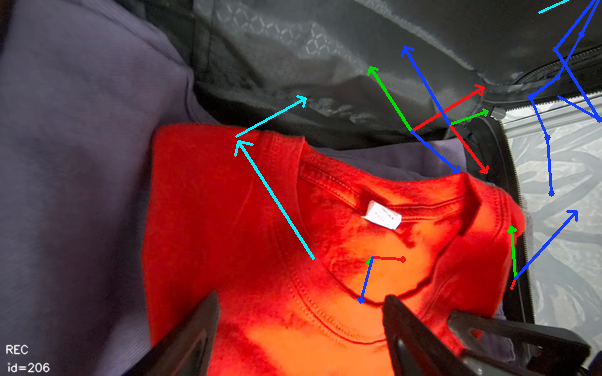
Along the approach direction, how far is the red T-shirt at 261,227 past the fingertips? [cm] 3
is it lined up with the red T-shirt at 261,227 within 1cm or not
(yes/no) No.
